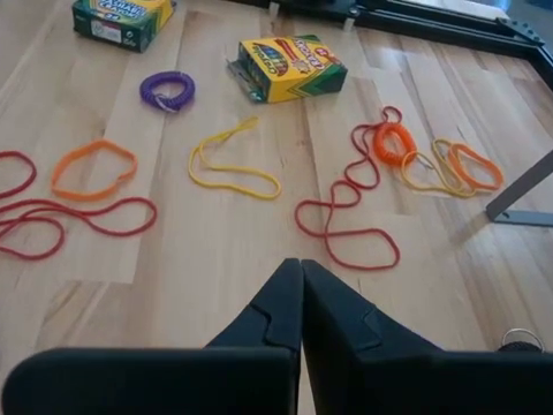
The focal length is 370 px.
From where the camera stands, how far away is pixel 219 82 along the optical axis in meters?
0.387

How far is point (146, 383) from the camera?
0.034 metres

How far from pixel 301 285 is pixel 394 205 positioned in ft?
0.890

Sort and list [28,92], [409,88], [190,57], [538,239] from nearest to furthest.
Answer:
1. [28,92]
2. [538,239]
3. [190,57]
4. [409,88]

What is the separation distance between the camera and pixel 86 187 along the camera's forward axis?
276 millimetres

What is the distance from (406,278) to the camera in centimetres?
29.2

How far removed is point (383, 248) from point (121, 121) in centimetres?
24.8

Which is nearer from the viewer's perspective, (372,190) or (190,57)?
(372,190)

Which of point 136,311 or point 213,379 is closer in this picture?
point 213,379

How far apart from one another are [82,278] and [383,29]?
51.3cm

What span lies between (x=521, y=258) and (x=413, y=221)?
0.103m

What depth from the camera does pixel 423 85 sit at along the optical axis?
0.473 meters

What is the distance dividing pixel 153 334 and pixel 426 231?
23.6cm

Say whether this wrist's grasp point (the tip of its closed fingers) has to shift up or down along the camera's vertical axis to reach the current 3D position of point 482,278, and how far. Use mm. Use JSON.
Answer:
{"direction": "down", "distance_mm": 39}

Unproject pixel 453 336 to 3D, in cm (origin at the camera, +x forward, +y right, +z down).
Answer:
(27.1, 12.8, 9.3)

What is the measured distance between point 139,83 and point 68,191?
14.2cm

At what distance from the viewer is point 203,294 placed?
0.247m

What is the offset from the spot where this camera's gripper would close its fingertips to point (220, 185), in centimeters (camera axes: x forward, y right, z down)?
(19.6, -5.4, -3.8)

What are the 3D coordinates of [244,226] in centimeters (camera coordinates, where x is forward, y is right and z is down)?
(28.7, -2.4, 1.5)

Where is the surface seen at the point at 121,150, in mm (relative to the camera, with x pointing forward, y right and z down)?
(304, -128, -47)

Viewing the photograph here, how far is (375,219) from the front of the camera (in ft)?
1.053

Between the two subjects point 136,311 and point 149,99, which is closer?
point 136,311

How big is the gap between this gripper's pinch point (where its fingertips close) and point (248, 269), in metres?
0.161

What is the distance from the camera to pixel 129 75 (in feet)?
1.186

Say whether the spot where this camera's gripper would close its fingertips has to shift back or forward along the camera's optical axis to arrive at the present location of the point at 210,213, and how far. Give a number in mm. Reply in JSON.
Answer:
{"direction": "forward", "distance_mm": 178}

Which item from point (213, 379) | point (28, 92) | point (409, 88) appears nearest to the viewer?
point (213, 379)

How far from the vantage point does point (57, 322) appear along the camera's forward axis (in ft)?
0.711
